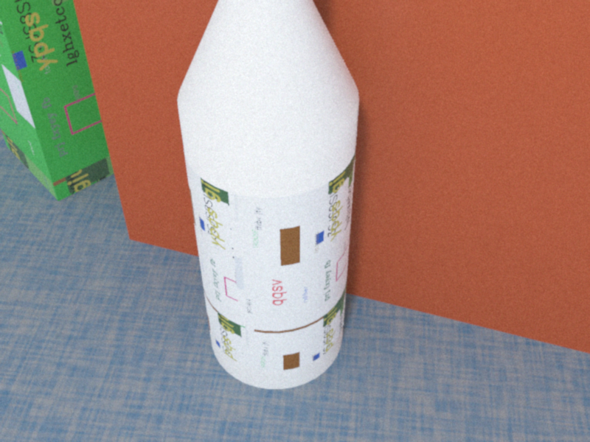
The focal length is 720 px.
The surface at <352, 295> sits 36.9 centimetres from the camera.
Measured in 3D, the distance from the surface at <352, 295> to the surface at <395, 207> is 6.8 centimetres.
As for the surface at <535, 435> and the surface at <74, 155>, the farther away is the surface at <74, 155>.
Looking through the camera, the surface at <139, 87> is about 32.0 centimetres away.
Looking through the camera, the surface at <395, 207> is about 32.0 centimetres away.
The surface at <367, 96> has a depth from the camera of 28.5 centimetres.
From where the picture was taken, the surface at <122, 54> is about 31.0 centimetres away.
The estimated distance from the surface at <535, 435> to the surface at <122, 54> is 24.3 centimetres.
